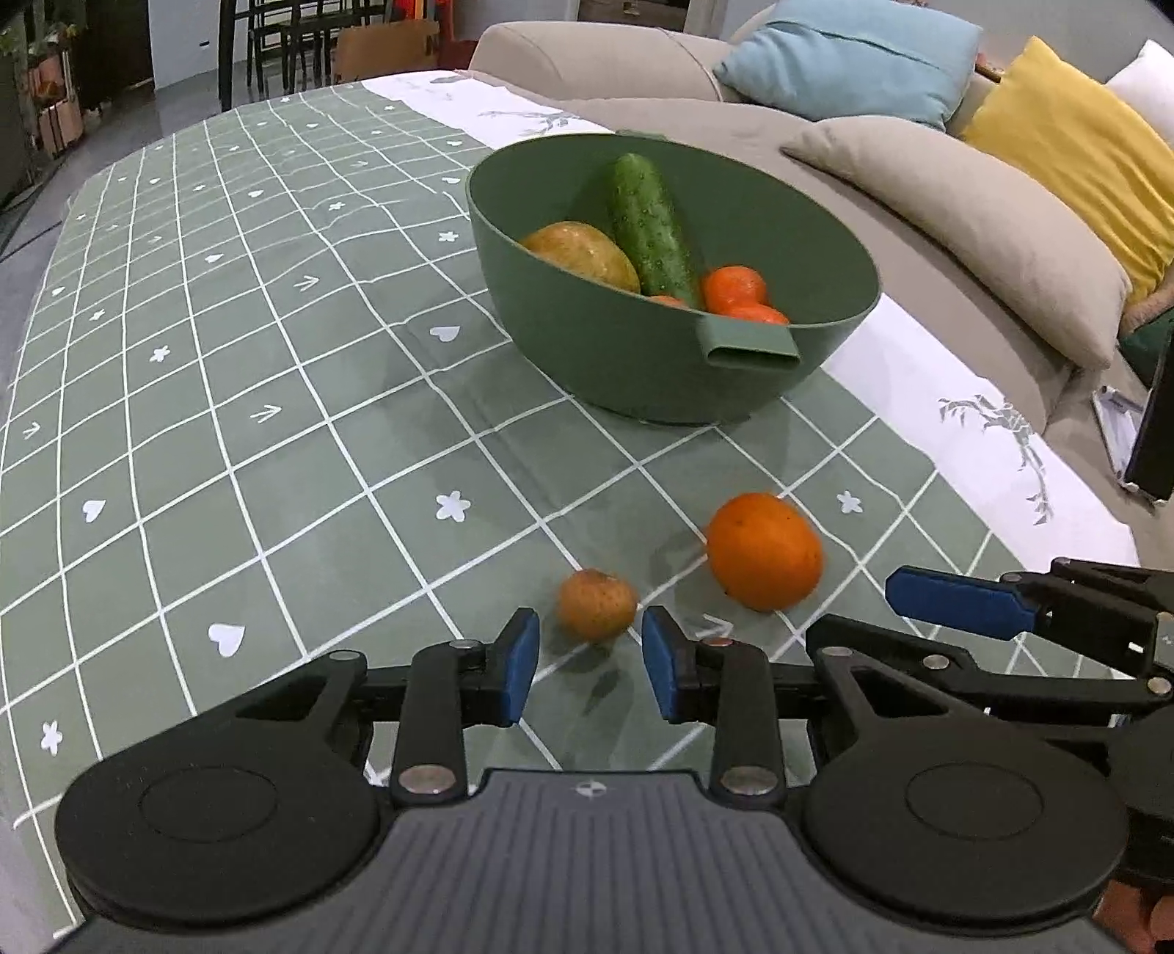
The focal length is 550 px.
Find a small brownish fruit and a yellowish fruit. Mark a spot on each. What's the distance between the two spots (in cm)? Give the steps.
Small brownish fruit: at (596, 602), depth ~ 16.2 cm
Yellowish fruit: at (582, 252), depth ~ 22.2 cm
Offset across the image ~ 13.6 cm
Depth offset = 22.2 - 16.2 = 6.0 cm
Straight-line distance = sqrt(offset across the image**2 + depth offset**2) = sqrt(13.6**2 + 6.0**2) = 14.9 cm
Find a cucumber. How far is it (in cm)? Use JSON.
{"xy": [654, 224], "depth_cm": 25.7}
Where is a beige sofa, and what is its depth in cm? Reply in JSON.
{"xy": [918, 192], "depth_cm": 43.0}
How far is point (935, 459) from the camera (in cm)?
26.4
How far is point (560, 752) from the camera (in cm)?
15.6
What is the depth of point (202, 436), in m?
0.204
